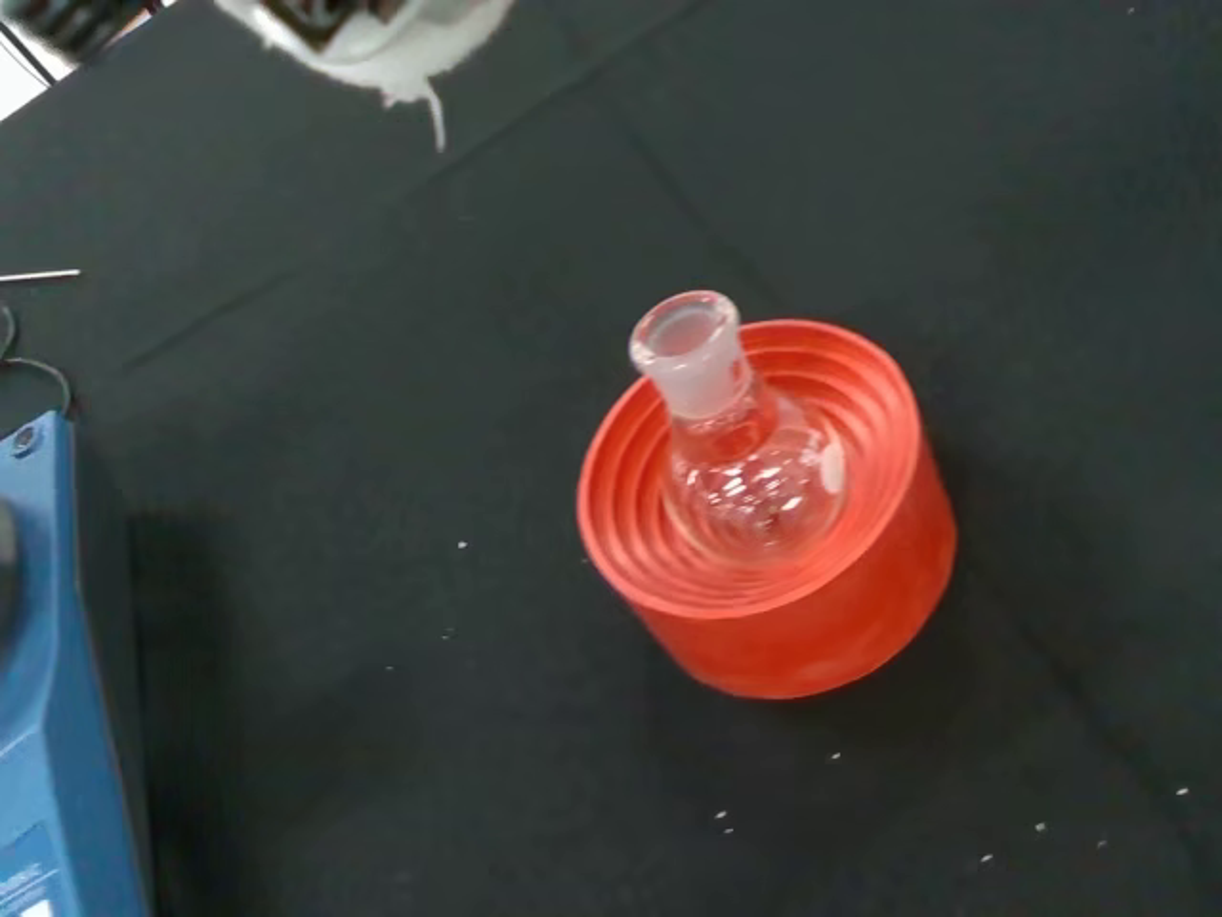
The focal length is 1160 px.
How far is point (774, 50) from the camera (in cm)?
48.5
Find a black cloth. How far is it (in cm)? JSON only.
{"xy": [337, 339], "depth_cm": 49.3}
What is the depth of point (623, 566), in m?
0.310
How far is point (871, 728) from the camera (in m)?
0.305
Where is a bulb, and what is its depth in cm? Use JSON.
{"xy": [753, 491], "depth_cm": 30.0}
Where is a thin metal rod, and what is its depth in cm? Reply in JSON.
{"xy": [44, 276], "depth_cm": 62.7}
